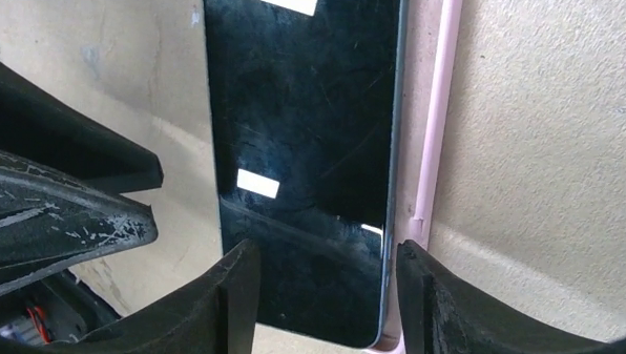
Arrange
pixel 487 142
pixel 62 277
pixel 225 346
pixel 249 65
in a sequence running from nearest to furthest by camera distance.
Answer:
pixel 225 346, pixel 487 142, pixel 249 65, pixel 62 277

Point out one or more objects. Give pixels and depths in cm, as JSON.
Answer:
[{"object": "case", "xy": [441, 100], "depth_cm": 14.6}, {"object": "phone", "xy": [305, 131], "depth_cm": 16.2}]

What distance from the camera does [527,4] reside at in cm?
12.6

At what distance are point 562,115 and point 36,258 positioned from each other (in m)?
0.176

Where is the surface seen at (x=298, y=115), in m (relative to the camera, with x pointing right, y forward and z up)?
(-0.005, 0.161, 0.021)

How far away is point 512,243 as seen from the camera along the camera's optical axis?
148 millimetres

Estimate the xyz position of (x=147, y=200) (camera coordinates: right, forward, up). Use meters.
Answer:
(-0.093, 0.261, -0.013)

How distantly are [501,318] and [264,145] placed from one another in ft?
0.366

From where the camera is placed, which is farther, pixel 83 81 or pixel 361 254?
pixel 83 81

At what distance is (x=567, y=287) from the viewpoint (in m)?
0.142

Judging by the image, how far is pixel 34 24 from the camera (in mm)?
269

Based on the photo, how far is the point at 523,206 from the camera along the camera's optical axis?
14.3cm

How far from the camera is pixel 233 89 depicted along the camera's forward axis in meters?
0.170

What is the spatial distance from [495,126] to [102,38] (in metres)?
0.197

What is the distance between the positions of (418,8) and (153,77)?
136mm

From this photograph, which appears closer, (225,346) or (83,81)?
(225,346)

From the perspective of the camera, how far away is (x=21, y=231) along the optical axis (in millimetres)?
153

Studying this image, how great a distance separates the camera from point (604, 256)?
13.3 centimetres
